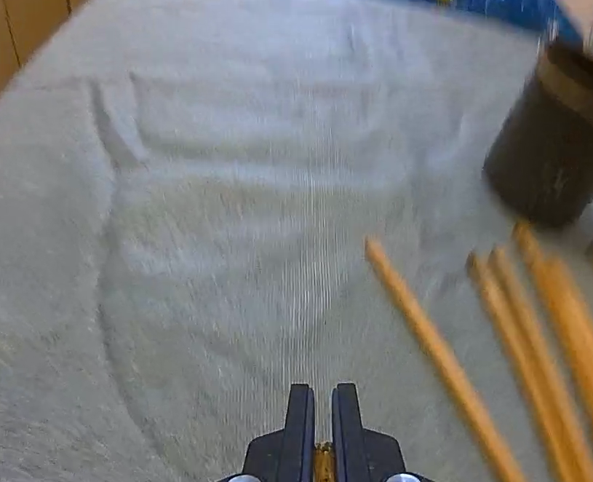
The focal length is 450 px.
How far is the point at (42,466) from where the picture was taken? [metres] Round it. Roughly 0.14 m.
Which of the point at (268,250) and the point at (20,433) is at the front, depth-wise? Closer: the point at (20,433)
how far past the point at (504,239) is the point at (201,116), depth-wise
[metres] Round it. About 0.04 m further away.
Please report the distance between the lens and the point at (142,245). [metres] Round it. 0.21 m.
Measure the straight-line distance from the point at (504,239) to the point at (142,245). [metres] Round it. ~0.20 m
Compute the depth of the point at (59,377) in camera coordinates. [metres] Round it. I'd say 0.17 m.
